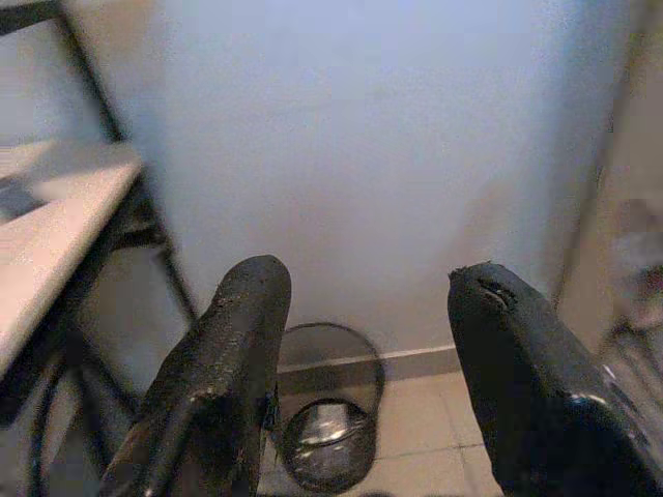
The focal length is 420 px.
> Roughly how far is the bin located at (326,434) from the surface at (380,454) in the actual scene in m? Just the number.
0.120
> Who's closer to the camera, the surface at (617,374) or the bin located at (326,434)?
surface at (617,374)
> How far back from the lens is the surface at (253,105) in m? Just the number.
0.628
